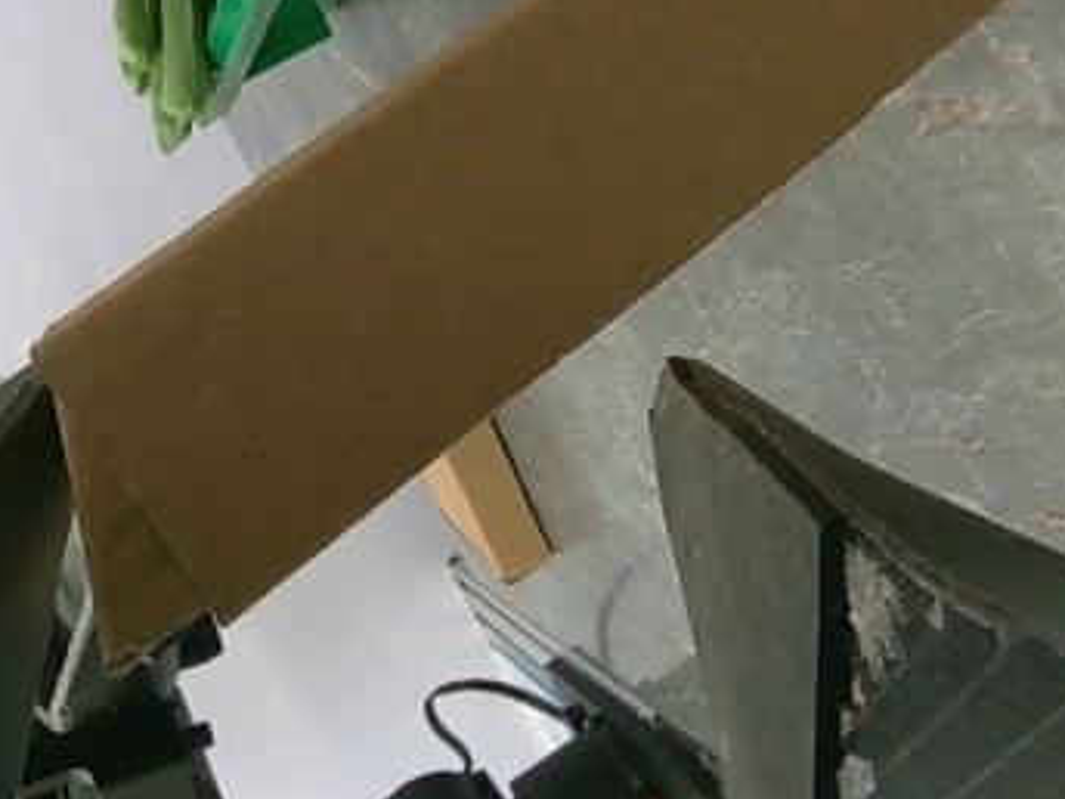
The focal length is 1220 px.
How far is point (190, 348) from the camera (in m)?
0.12
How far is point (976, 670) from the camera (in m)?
0.07
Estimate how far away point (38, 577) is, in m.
0.13
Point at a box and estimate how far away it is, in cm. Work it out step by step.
Pixel: (283, 366)
Edges: (469, 39), (646, 288)
Span in the image = √((646 − 469)² + (288 − 39)²) = 305 px
Actual span ≈ 3.2 cm
Depth = focal length × actual span / span in the image = 1220 × 3.2 / 305 = 12.8 cm
